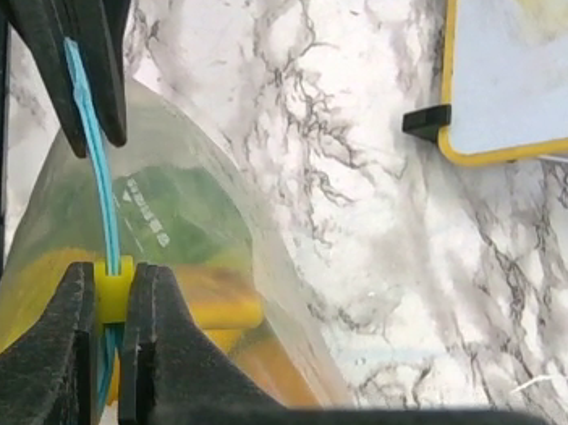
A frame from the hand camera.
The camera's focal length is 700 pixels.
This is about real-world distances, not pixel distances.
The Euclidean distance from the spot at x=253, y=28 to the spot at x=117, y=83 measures 36.0 cm.
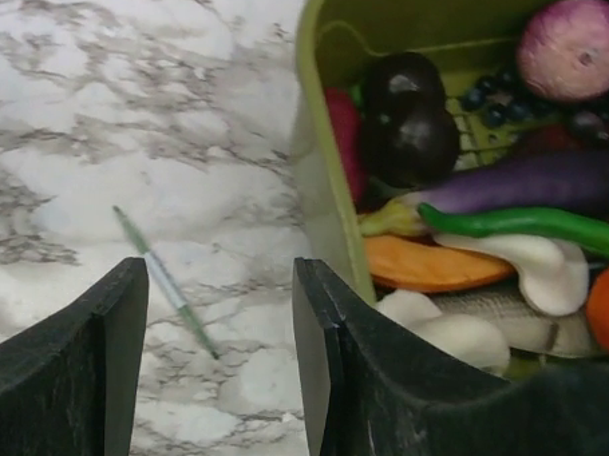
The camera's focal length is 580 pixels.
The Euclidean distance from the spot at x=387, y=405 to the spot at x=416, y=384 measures 1.0 cm.
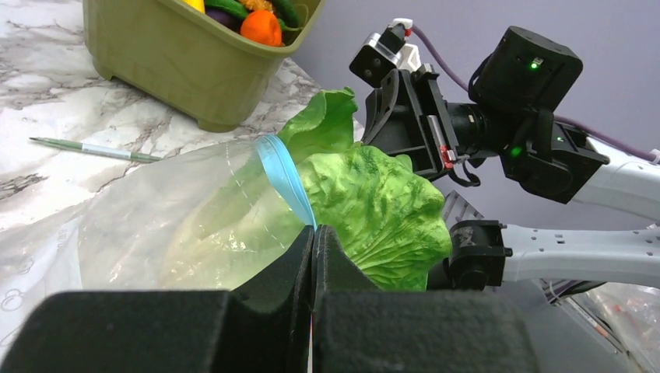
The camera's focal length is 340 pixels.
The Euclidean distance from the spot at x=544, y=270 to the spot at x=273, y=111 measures 49.2 cm.
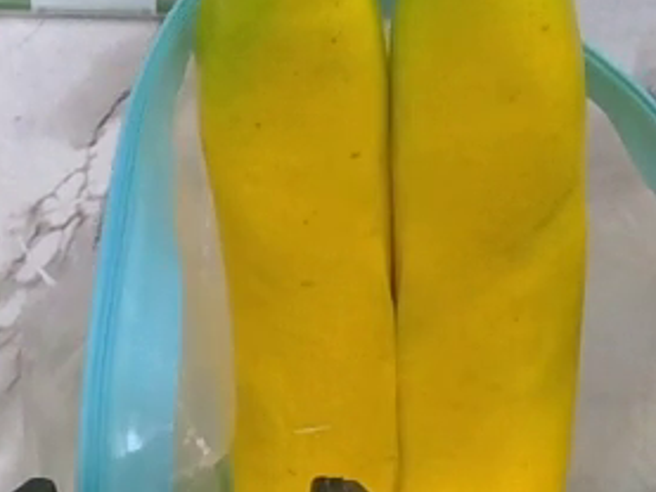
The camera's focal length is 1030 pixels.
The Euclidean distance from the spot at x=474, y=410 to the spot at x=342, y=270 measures 3.5 cm.
